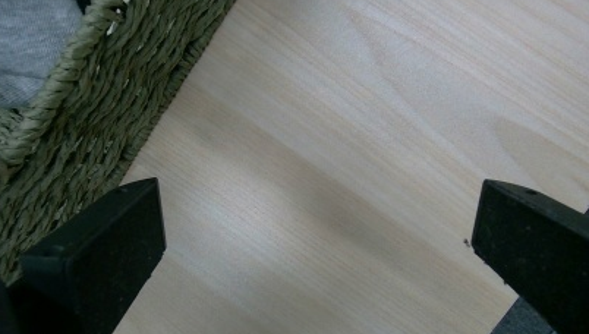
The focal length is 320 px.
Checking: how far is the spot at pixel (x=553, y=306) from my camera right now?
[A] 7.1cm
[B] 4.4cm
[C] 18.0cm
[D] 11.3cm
A

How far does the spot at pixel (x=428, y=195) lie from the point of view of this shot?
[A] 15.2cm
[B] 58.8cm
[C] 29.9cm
A

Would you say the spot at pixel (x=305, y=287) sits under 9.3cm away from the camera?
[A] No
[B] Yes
A

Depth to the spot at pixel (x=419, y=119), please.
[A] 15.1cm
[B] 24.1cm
A

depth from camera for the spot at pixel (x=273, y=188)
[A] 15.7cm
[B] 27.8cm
A

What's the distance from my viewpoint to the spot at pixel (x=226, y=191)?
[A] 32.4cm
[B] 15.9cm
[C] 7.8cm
B

